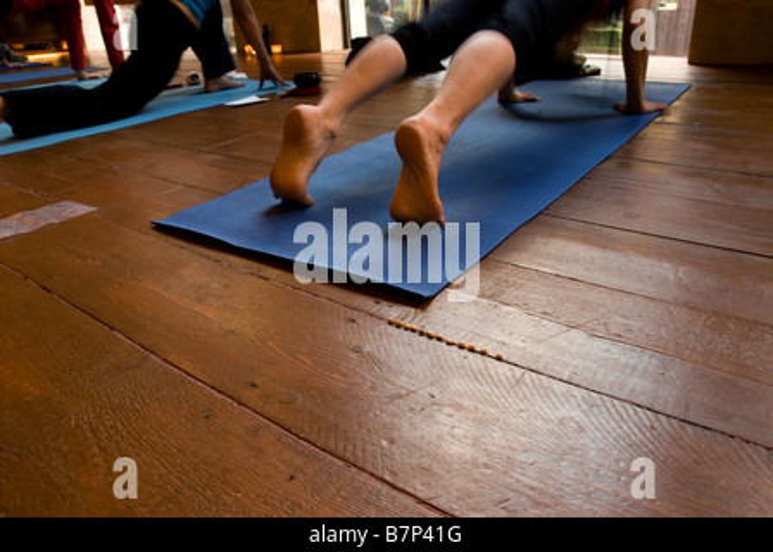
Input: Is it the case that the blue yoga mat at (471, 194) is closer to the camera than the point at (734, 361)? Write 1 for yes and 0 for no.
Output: 0
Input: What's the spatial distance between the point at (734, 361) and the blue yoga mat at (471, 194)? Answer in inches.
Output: roughly 31.3 in
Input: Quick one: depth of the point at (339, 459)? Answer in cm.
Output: roughly 100.4 cm
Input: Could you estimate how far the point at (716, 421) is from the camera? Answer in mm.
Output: roughly 1023 mm
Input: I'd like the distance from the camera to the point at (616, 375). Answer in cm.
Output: roughly 111.0 cm
